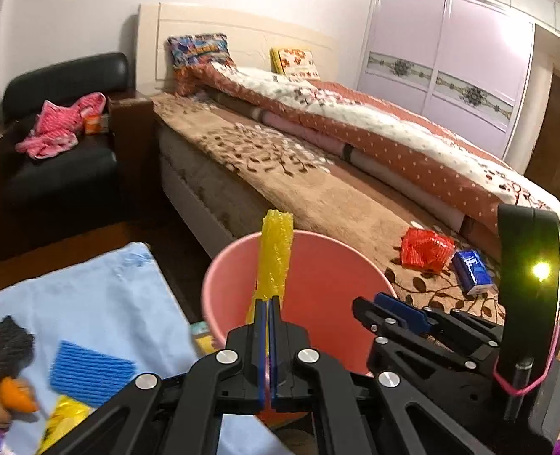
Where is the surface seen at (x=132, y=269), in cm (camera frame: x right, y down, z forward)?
(-17.9, 5.0, 27.5)

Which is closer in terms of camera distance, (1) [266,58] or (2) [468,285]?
(2) [468,285]

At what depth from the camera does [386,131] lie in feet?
1.749

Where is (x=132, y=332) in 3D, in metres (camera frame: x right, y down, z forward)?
(-0.152, 0.108, 0.221)

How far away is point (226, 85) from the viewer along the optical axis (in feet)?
3.185

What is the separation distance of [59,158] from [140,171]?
38.3 centimetres

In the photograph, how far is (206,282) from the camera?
0.832ft

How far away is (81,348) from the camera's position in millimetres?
177

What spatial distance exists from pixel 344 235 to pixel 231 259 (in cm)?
19.9

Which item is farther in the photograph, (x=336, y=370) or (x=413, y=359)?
(x=413, y=359)

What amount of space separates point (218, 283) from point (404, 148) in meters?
0.467

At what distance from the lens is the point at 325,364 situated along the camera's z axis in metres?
0.071

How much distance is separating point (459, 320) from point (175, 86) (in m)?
1.707

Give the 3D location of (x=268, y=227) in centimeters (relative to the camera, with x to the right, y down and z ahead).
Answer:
(-0.6, 0.0, 13.2)

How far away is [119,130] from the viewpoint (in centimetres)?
83.0

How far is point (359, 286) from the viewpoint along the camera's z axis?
0.340 m

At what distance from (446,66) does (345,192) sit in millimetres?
2468

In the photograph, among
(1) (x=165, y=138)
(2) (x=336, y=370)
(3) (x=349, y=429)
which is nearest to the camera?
(3) (x=349, y=429)

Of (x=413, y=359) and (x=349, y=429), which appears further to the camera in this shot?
(x=413, y=359)

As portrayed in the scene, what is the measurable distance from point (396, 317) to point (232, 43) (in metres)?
1.860

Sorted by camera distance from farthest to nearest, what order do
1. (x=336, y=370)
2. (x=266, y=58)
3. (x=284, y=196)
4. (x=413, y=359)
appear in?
(x=266, y=58) → (x=284, y=196) → (x=413, y=359) → (x=336, y=370)

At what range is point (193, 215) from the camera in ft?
2.886

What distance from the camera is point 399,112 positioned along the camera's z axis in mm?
1416
